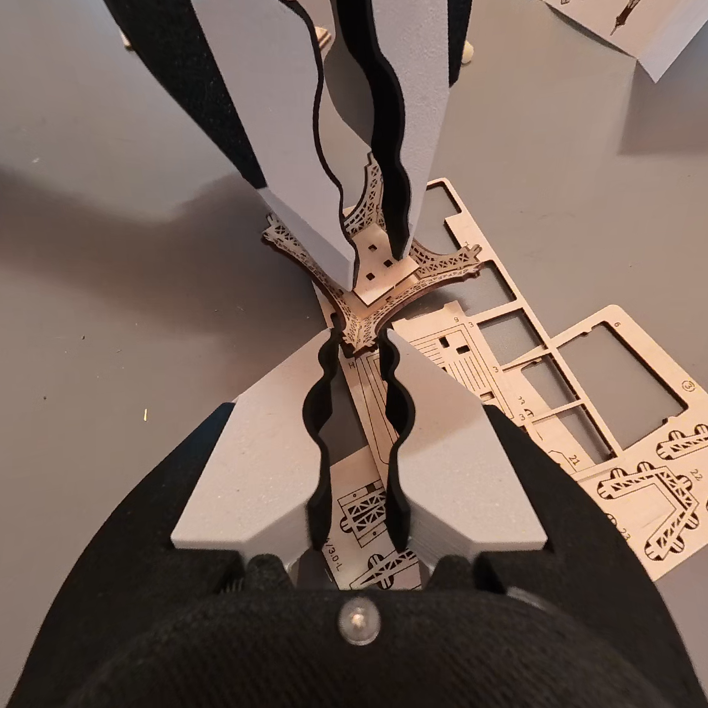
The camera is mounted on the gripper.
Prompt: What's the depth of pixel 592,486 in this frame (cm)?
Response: 13.8 centimetres

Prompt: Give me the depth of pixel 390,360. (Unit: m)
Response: 0.117 metres

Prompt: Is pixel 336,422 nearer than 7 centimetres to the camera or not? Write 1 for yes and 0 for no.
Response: 0

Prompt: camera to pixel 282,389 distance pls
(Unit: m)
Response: 0.098 metres

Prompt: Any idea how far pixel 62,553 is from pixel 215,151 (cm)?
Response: 22.6 centimetres

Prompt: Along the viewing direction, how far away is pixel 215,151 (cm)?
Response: 23.5 centimetres

